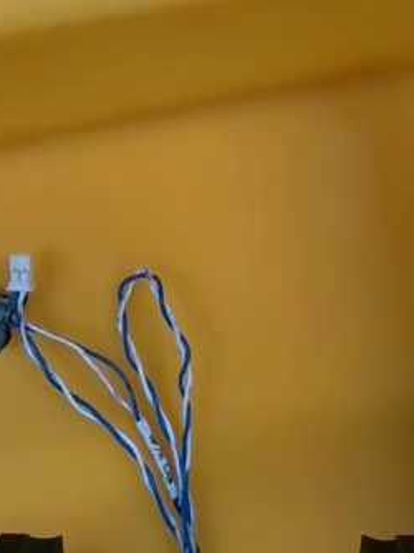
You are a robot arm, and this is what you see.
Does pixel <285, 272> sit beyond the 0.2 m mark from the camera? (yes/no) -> no
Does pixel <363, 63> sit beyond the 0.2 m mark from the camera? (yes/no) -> no
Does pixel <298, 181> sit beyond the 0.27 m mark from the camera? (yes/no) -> no
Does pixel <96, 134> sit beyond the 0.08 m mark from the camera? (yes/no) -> yes
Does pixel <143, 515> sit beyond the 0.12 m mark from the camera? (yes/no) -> yes
